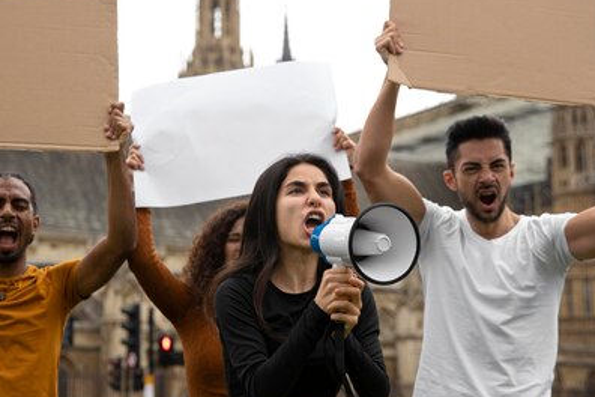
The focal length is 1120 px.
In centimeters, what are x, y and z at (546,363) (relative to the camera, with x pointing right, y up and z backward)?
(76, -51, -344)

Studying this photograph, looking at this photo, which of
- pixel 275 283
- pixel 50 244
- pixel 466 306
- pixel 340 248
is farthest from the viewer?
pixel 50 244

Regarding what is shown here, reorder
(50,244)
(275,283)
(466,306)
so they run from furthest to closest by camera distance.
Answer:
(50,244)
(466,306)
(275,283)

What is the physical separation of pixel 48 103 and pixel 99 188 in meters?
53.3

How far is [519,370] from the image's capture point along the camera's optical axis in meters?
3.40

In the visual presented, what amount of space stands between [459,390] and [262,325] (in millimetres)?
882

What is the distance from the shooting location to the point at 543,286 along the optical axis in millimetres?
3491

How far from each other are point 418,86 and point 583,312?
64370mm

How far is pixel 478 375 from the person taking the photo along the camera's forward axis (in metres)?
3.39

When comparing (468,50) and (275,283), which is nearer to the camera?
(275,283)

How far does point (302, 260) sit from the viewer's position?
2.93m

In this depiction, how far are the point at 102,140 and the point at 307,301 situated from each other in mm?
1082

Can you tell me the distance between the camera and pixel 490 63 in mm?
3515

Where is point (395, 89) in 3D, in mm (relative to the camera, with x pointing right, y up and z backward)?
(299, 331, -3422)

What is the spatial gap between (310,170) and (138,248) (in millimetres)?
1178

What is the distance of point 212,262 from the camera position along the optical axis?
4.04 m

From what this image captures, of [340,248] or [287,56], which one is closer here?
[340,248]

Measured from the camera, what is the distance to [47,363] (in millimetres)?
3448

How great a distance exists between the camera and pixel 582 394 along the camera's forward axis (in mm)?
59882

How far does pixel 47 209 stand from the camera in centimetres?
5327

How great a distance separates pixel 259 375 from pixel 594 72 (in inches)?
64.4

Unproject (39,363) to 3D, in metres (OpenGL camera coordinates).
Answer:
(-0.79, -0.51, -3.42)

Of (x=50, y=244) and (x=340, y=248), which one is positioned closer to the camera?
(x=340, y=248)
